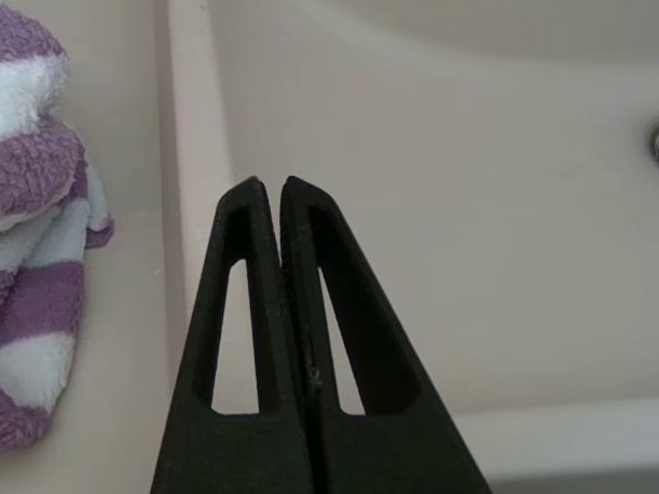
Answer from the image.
- how far is the point at 54,241 from the point at 101,222 in real life
Round it. Reply in plain English.
- About 2 cm, straight-line.
- How much more depth does the point at 602,3 have than the point at 194,218? Round it. Reply in plain English.
- Around 28 cm deeper.
- What's the spatial distance between the point at 474,43 and the point at 602,3? Round it. Reply in plain English.
- Estimated: 8 cm.
- Distance from the point at 194,218 to the point at 160,387? Round it. Reply in plain English.
- Approximately 6 cm.
- Estimate depth: the point at 101,222. Round it. Reply in plain English.
- Around 24 cm.
- Quick one: depth of the point at 54,241? Round it. Reply in plain English.
- It's 22 cm away.
- Would you say the point at 474,43 or the point at 546,215 is farther from the camera? Reply in plain English.
- I'd go with the point at 474,43.
